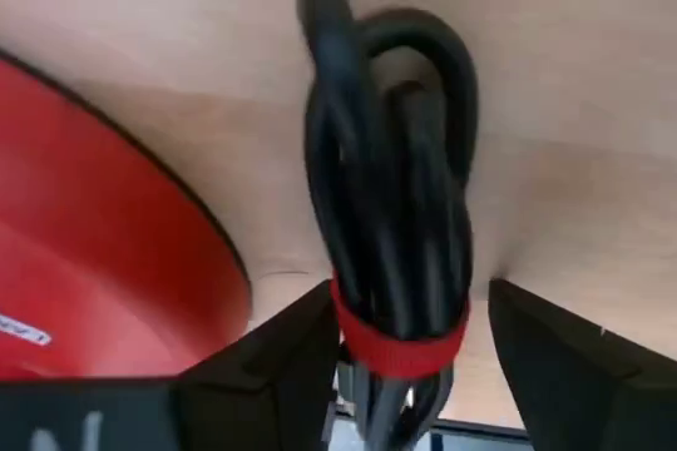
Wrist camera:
> how far is the point seen at (79, 238) off the gripper centerline, left or right? No need to be exact.
Left 3 inches.
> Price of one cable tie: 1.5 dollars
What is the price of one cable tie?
1.5 dollars
> Work out whether, in its camera frame, the gripper shifts up or down to point straight at the point seen at (79, 238).
Up.
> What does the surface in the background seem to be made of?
Light-coloured wood, or something that looks like it
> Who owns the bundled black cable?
The photo doesn't show who owns the cable.
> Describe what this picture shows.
A looped black cable held together by a red band sits between two dark gripper fingers above a light wood-like surface, with a rounded red object at the left.
